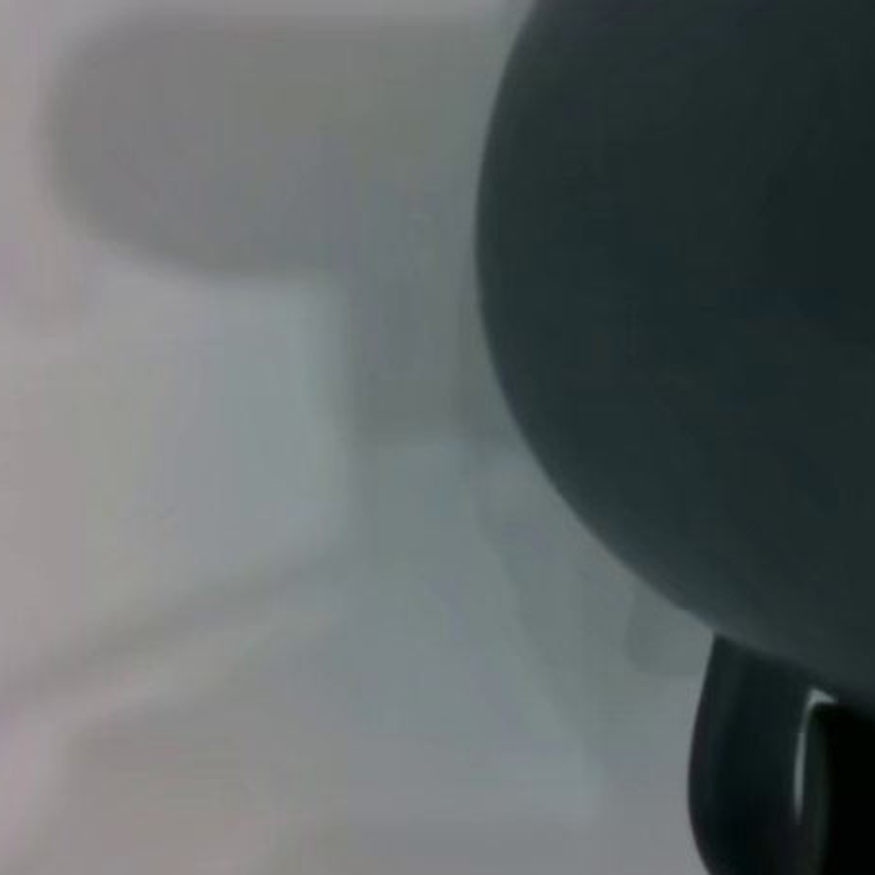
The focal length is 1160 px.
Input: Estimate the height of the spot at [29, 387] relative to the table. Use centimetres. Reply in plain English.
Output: Relative to the table, the height of the spot at [29, 387] is 0.0 centimeters.
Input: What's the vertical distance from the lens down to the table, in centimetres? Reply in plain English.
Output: The lens's height over the table is 15.7 centimeters.
